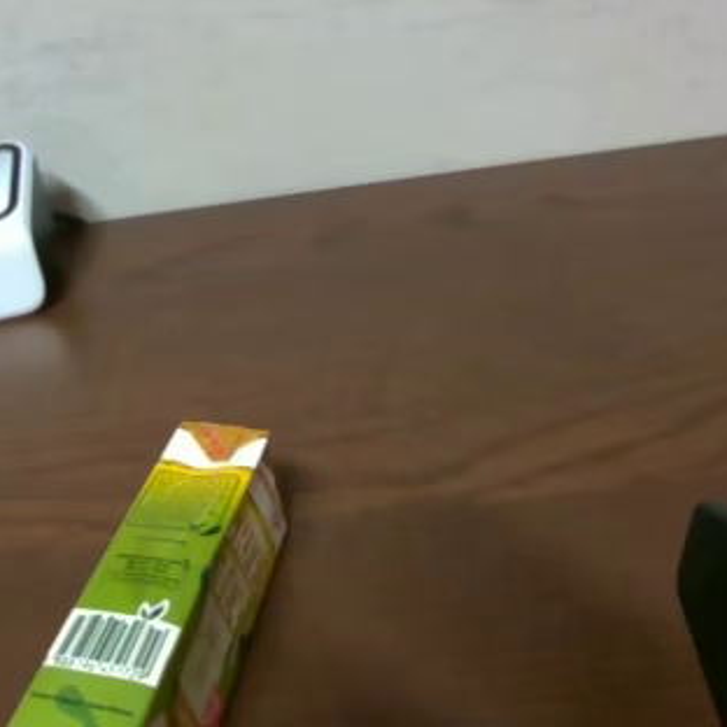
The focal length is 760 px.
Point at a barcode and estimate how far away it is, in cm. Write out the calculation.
Position in the image: (110, 644)
Opposite edges: (106, 674), (119, 613)
Span in the image = √((119 - 106)² + (674 - 613)²) = 62 px
Real span ≈ 1.8 cm
Depth = focal length · real span / span in the image = 760 · 1.8 / 62 = 22.1 cm
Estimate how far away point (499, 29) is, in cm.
55.1
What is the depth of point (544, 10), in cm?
54.5
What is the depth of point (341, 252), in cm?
52.3
